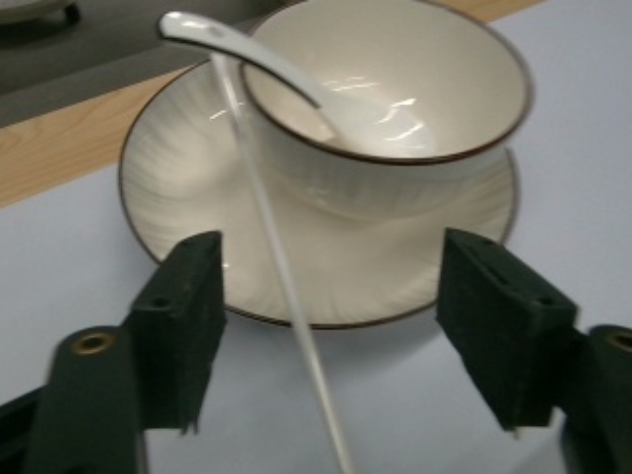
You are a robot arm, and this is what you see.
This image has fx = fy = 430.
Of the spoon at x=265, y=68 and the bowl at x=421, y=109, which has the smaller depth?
the spoon
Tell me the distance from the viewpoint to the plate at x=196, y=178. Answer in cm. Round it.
21cm
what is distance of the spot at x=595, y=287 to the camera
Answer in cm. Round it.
20cm
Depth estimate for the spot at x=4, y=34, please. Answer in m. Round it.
1.37m
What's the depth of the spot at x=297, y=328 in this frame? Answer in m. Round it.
0.14m
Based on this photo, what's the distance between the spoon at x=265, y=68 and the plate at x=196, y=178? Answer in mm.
73mm
